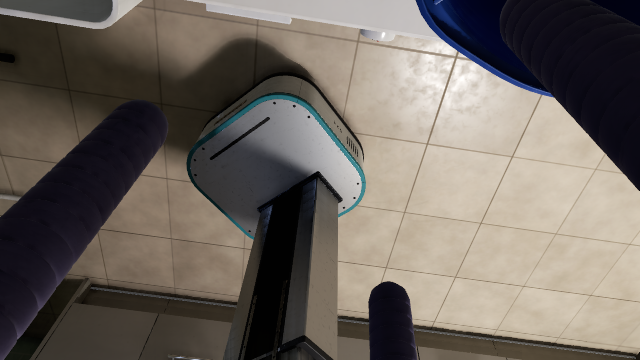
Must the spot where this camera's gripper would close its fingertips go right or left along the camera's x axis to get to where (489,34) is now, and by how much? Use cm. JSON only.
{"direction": "right", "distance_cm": 12.1}

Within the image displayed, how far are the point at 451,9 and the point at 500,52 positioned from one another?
0.169ft

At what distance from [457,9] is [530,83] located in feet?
0.242

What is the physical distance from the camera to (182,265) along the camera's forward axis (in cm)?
196.3

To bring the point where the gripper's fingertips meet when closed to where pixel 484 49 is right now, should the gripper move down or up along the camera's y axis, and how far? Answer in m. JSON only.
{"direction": "up", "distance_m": 0.080}

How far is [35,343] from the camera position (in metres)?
2.302

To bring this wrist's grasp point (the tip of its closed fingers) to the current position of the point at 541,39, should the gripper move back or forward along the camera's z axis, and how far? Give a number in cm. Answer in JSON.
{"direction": "back", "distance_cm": 5.9}

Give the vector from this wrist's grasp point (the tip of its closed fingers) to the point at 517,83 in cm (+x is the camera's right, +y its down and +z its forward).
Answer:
(12.2, -5.7, 13.4)

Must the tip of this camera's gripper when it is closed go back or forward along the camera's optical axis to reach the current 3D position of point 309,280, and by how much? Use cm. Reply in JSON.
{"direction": "forward", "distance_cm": 82.3}

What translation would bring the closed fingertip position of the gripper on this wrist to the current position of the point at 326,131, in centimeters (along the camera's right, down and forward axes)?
(1.1, -14.0, 111.3)

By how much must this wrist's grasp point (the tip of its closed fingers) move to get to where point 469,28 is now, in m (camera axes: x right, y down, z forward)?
(0.093, -0.096, 0.142)

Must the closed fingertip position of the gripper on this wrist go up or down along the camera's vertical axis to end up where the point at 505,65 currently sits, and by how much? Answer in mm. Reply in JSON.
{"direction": "up", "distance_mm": 71}

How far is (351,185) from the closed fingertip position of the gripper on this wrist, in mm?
1221

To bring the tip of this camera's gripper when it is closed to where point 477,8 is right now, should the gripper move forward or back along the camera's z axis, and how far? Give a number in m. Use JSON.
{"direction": "forward", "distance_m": 0.234}

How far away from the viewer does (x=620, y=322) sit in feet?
6.769

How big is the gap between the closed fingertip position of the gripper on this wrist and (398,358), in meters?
0.070

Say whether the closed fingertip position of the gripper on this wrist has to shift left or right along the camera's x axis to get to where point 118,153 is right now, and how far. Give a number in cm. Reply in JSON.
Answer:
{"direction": "left", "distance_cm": 6.1}

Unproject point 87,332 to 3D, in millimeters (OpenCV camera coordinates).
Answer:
(-1013, 664, 1801)

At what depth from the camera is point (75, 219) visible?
0.088 metres

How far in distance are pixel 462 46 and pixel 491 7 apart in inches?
6.50
